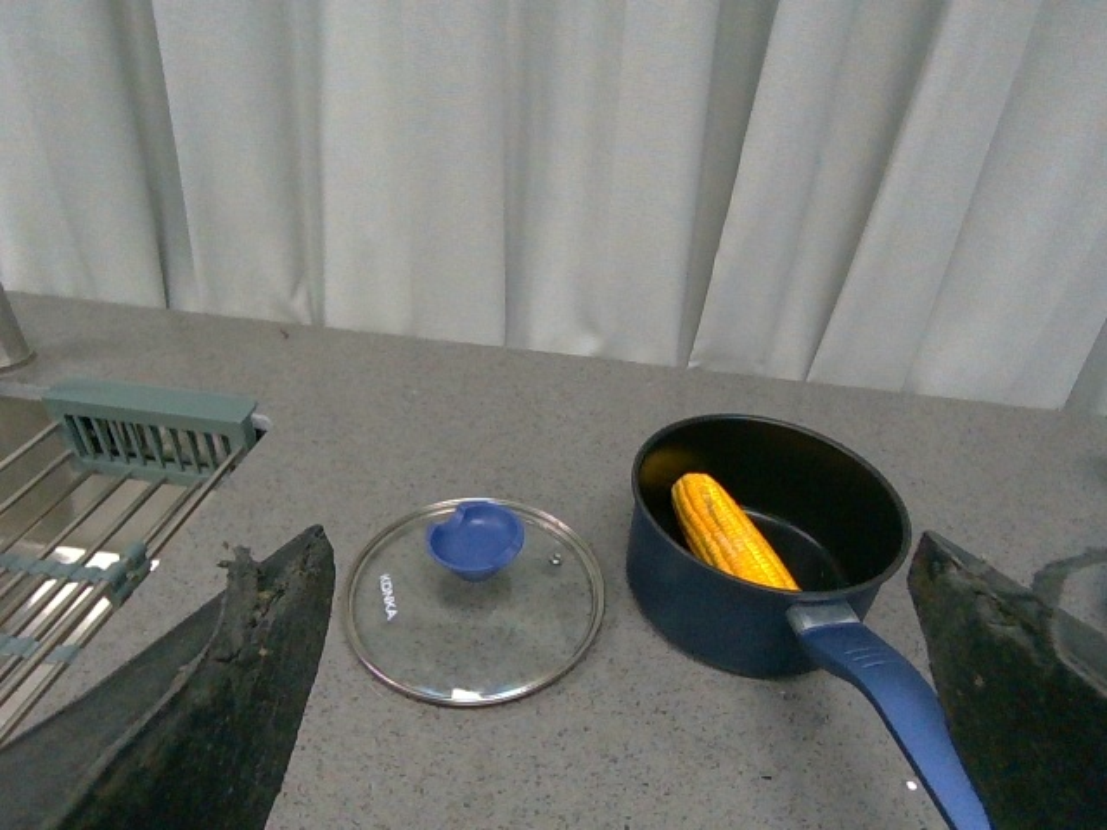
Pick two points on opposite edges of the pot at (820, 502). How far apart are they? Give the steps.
True size ≈ 12.5 cm
Edge pixels: (790, 675), (902, 502)
Size in the image = √((902 - 790)² + (675 - 502)²) = 206 px
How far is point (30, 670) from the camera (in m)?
0.431
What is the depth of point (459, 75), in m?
0.598
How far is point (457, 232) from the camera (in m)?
0.679
